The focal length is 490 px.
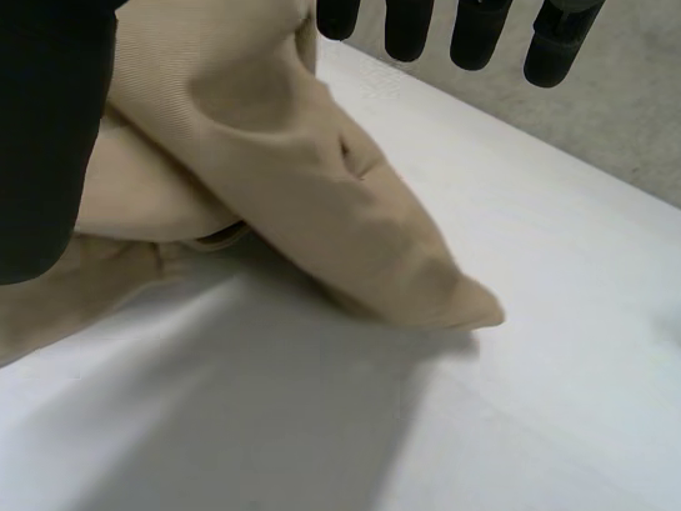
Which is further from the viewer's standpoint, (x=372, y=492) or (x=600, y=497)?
(x=600, y=497)

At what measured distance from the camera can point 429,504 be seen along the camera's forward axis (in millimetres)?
169

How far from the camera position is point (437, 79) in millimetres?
696

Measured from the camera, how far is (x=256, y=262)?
0.756 feet

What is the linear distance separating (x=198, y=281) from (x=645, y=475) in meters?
0.207

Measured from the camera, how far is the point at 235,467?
153 millimetres

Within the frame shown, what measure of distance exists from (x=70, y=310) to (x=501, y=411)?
0.178m

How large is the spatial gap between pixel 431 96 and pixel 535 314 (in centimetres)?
42.5

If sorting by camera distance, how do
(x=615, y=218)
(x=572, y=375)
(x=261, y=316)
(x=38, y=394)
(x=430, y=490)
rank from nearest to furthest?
1. (x=38, y=394)
2. (x=430, y=490)
3. (x=261, y=316)
4. (x=572, y=375)
5. (x=615, y=218)

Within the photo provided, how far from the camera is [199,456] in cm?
15.1

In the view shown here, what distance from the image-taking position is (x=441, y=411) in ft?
0.670

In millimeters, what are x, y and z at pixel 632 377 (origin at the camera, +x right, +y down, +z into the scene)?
(158, 66, 275)

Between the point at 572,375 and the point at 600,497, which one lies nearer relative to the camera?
the point at 600,497

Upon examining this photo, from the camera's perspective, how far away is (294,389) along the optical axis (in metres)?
0.185

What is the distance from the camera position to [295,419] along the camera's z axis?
0.574 ft

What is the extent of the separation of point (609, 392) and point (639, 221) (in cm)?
32.9

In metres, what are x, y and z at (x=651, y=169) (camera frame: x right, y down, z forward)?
(0.392, -0.109, 0.632)

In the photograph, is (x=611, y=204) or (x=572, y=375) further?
(x=611, y=204)

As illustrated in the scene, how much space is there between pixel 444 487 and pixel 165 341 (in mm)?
112

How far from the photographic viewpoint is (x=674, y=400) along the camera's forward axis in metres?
0.271

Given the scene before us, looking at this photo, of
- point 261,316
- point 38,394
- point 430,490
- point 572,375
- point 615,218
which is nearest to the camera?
point 38,394

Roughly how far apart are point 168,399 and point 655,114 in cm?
66.3

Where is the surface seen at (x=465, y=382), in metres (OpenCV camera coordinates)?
(0.055, 0.056, 0.224)
